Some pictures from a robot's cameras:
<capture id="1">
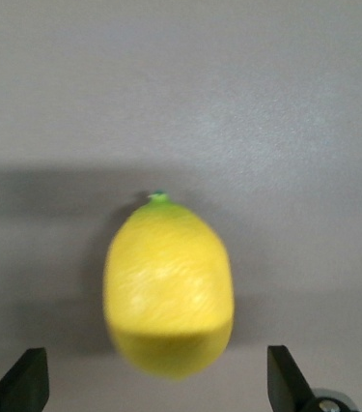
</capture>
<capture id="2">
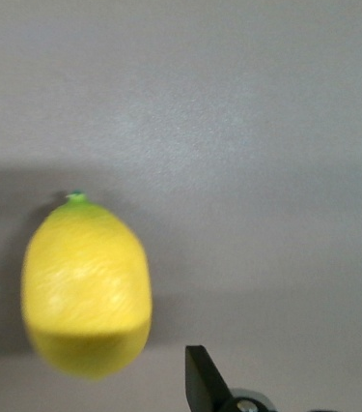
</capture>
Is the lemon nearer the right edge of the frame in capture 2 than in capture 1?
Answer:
no
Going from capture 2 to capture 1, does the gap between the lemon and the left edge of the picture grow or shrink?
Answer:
grow
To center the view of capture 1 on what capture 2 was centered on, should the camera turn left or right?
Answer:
right
